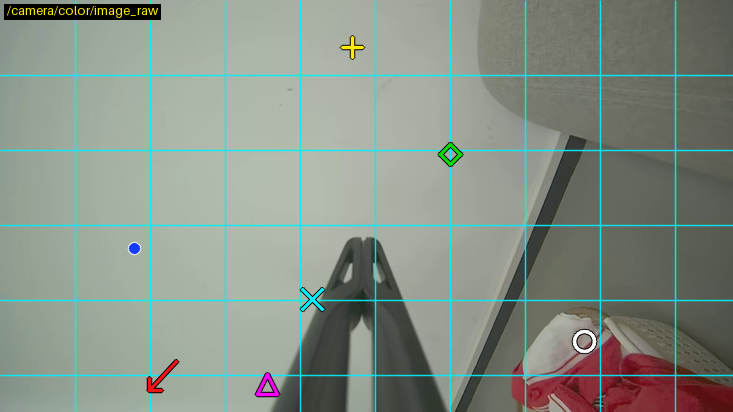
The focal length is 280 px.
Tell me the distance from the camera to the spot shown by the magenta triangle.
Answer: 83.5cm
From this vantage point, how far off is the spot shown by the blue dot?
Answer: 60.5cm
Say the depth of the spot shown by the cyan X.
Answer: 70.1cm
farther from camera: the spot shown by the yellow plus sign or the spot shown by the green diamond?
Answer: the spot shown by the green diamond
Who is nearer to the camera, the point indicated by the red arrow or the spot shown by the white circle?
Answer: the spot shown by the white circle
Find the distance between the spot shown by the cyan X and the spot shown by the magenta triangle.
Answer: 36.4cm
